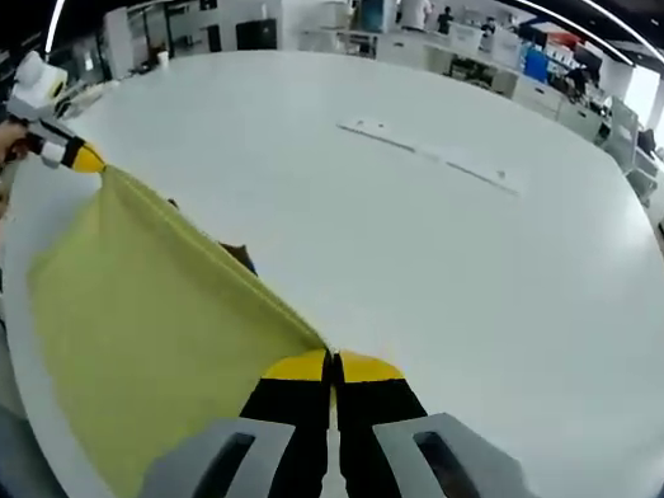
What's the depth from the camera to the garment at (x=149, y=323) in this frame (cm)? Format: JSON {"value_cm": 15.6}
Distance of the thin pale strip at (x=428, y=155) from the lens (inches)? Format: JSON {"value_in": 13.4}
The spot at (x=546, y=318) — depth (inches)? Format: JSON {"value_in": 7.1}
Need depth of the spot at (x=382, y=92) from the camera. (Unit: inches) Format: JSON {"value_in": 20.3}
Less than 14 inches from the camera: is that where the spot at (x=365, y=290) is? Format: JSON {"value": true}
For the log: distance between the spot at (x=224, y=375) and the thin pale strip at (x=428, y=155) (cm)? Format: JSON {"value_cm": 34.8}
